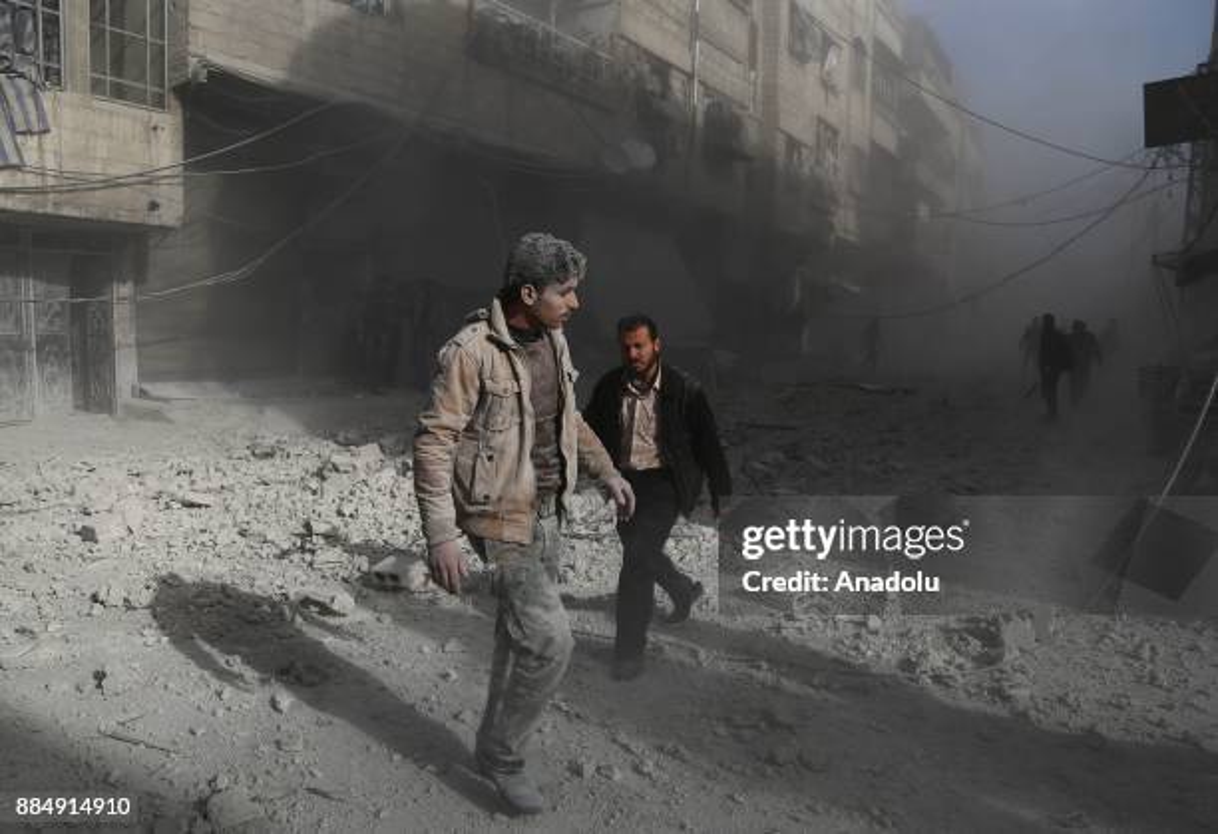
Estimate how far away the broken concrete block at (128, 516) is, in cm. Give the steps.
Endpoints: (121, 499), (140, 527)
Physical size: about 21.2 cm
Size in the image = sqrt((140 - 121)^2 + (527 - 499)^2) = 34 px
Focal length: about 880 px
Depth = focal length * physical size / size in the image = 880 * 21.2 / 34 = 548.7 cm
